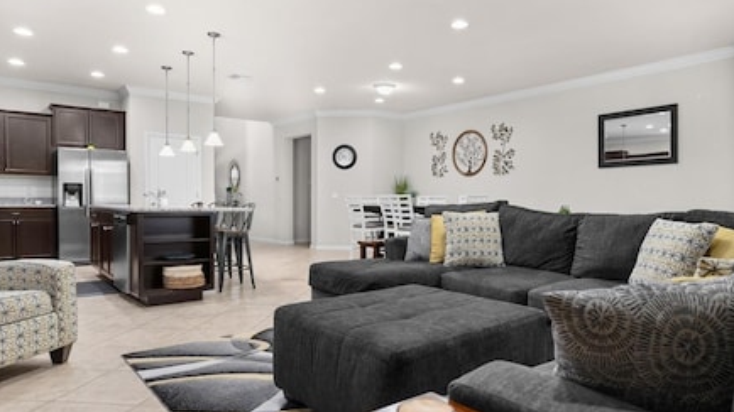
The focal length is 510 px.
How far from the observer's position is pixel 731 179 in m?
5.22

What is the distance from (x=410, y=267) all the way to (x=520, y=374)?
2.46m

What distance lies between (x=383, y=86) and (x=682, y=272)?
533cm

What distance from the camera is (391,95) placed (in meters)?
7.86

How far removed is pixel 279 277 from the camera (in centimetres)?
614

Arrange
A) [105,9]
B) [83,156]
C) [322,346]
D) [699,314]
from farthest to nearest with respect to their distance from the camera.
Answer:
1. [83,156]
2. [105,9]
3. [322,346]
4. [699,314]

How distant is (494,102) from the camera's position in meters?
7.78

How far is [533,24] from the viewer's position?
178 inches

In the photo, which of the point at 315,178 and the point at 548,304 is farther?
the point at 315,178

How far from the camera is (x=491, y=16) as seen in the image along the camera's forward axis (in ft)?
14.2

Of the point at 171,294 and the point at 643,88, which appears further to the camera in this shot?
the point at 643,88

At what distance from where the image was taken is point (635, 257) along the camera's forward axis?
2867mm

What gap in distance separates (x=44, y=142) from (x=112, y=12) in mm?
3441

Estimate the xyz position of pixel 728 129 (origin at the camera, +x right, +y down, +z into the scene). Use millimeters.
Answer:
(3882, -827, 5216)

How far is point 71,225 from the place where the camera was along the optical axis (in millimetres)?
7007

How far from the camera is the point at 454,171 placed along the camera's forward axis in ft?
28.1

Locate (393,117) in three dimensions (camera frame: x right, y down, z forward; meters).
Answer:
(0.51, -1.65, 9.46)

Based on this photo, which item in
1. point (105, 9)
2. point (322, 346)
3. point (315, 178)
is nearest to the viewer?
point (322, 346)

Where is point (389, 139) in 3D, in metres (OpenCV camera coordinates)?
(0.44, -1.24, 9.45)

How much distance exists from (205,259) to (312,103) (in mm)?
4354

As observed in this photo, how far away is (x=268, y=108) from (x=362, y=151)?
1.82m

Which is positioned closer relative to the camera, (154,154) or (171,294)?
(171,294)

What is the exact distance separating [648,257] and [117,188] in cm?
676
